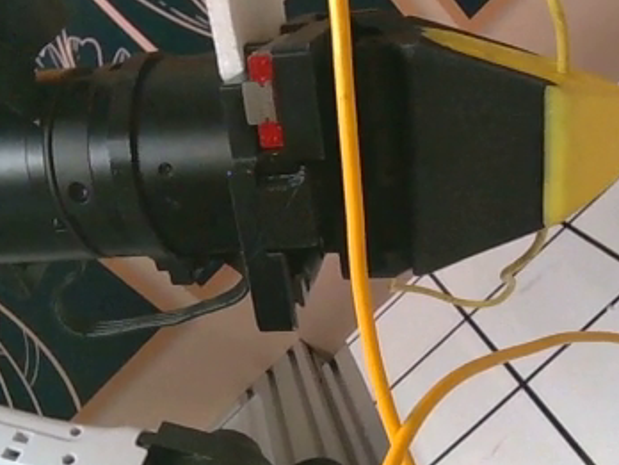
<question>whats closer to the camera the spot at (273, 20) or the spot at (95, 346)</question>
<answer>Looks like the spot at (273, 20).</answer>
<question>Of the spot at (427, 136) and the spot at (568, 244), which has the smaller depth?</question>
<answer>The spot at (427, 136).</answer>
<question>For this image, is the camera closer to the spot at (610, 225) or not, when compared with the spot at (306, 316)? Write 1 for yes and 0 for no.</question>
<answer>1</answer>
